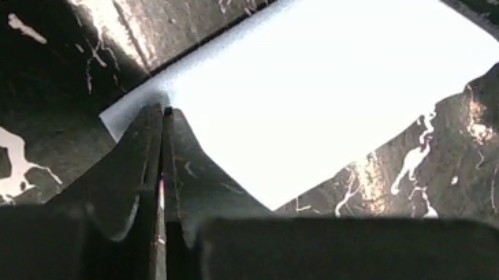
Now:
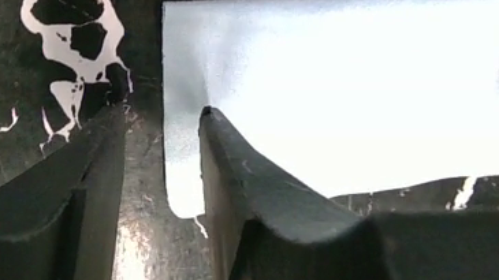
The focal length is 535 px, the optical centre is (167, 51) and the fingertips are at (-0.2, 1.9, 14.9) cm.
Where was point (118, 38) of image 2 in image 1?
[21, 148]
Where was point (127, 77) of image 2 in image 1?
[49, 173]
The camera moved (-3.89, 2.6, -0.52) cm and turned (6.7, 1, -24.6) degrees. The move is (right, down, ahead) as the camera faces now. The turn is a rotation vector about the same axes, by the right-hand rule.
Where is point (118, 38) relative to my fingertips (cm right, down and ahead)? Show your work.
Match in image 1: (21, 148)
Lens distortion: small
With the camera's turn undone = (21, 148) rotated by (-6.7, -1, 24.6) degrees = (-33, 139)
Parallax in x = -33 - 118 = -151 px
Pixels from centre = -33 - 167 = -200 px
Depth = (focal length · move right - pixels from centre · move ahead) / parallax = (535 · (-3.89) - (-200) · (-0.52)) / (-151) = (-2081.15 - 104) / (-151) = -2185.15 / (-151) = 14.5 cm
Right of the camera = (x - centre x) · depth / focal length = (118 - 167) · 14.5 / 535 = -1.3 cm
Down from the camera = (y - centre y) · depth / focal length = (38 - 51) · 14.5 / 535 = -0.4 cm
From the fingertips = (right, down, depth) - fingertips = (-1.3, -0.4, 14.5) - (-0.2, 1.9, 14.9) = (-1.1, -2.3, -0.4) cm
Between the fingers? no
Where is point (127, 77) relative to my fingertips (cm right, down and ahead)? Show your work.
Match in image 1: (49, 173)
Lens distortion: small
With the camera's turn undone = (49, 173) rotated by (-6.7, -1, 24.6) degrees = (-19, 174)
Parallax in x = -19 - 127 = -146 px
Pixels from centre = -19 - 167 = -186 px
Depth = (focal length · move right - pixels from centre · move ahead) / parallax = (535 · (-3.89) - (-186) · (-0.52)) / (-146) = (-2081.15 - 96.72) / (-146) = -2177.87 / (-146) = 14.9 cm
Right of the camera = (x - centre x) · depth / focal length = (127 - 167) · 14.9 / 535 = -1.1 cm
Down from the camera = (y - centre y) · depth / focal length = (77 - 51) · 14.9 / 535 = 0.7 cm
From the fingertips = (right, down, depth) - fingertips = (-1.1, 0.7, 14.9) - (-0.2, 1.9, 14.9) = (-0.9, -1.2, 0.0) cm
Between the fingers? maybe
